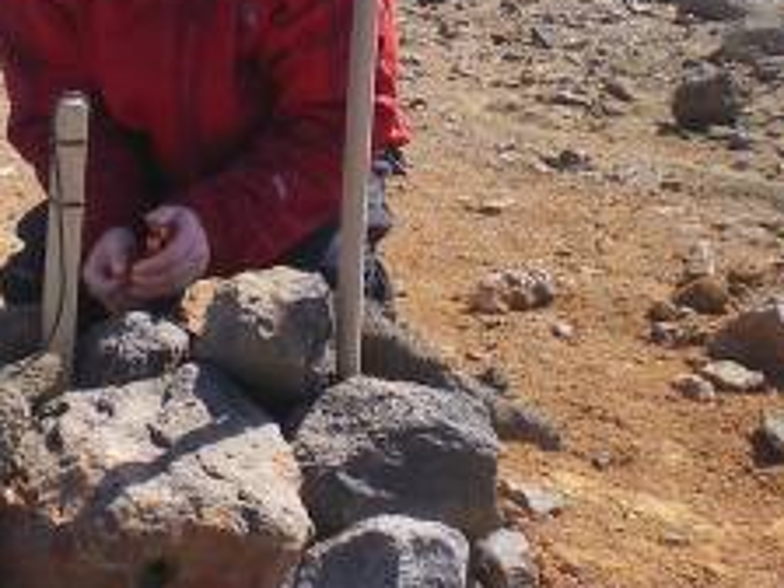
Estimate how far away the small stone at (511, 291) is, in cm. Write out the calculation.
Endpoints: (467, 295), (557, 289)
Actual size ≈ 17.1 cm
Apparent size = √((557 - 467)² + (295 - 289)²) = 90 px
Focal length ≈ 2420 px
Depth = focal length · actual size / apparent size = 2420 · 17.1 / 90 = 459.8 cm
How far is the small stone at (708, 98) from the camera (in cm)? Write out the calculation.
Endpoints: (670, 99), (746, 99)
Actual size ≈ 19.7 cm
Apparent size = 746 - 670 = 76 px
Depth = focal length · actual size / apparent size = 2420 · 19.7 / 76 = 627.3 cm
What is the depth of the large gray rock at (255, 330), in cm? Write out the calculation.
Endpoints: (276, 267), (276, 411)
Actual size ≈ 18.9 cm
Apparent size = 411 - 267 = 144 px
Depth = focal length · actual size / apparent size = 2420 · 18.9 / 144 = 317.6 cm
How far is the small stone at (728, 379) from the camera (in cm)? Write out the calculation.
Endpoints: (698, 373), (765, 380)
Actual size ≈ 11.6 cm
Apparent size = √((765 - 698)² + (380 - 373)²) = 67 px
Depth = focal length · actual size / apparent size = 2420 · 11.6 / 67 = 419.0 cm
